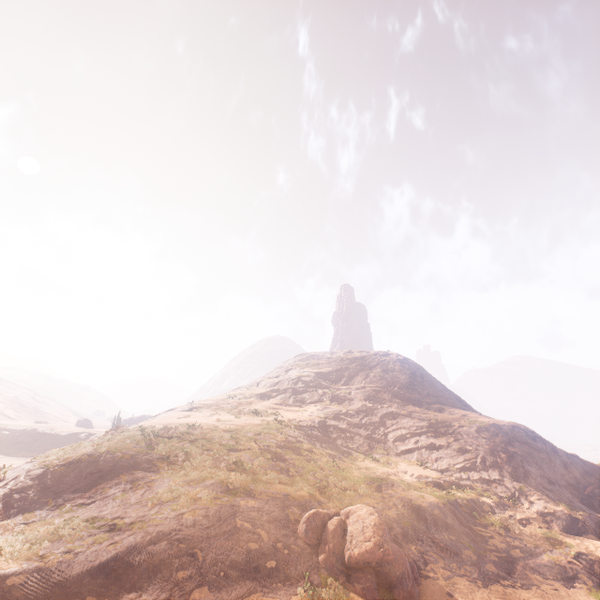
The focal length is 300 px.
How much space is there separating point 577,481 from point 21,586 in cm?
4487

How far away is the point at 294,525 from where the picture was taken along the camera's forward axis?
15586mm

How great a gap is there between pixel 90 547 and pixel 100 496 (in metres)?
3.35

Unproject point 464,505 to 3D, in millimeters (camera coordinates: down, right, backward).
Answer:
(14705, 11757, -21438)

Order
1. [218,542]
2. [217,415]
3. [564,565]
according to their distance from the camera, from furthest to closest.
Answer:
1. [217,415]
2. [564,565]
3. [218,542]

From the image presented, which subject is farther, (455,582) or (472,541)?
(472,541)

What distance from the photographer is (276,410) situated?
35375mm

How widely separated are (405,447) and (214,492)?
21930 mm

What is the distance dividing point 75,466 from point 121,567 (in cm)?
779

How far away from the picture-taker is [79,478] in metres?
16.6

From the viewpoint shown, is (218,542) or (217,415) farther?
(217,415)

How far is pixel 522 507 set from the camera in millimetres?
23234

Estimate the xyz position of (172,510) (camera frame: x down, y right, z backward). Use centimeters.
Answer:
(1039, -627, -1481)

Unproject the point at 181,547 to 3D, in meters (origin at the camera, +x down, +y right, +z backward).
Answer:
(10.70, -5.14, -13.00)

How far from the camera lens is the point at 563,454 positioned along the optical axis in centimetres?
3472

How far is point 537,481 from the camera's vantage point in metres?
26.9

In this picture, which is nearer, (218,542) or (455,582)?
(218,542)

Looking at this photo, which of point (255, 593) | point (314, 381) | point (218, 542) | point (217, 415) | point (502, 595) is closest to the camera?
point (255, 593)

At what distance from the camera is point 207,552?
12984mm

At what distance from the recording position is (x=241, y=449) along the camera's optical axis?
22297mm

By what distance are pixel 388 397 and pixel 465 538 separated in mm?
24011

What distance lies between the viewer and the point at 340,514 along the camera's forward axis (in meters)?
16.2

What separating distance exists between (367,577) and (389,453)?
18.2m
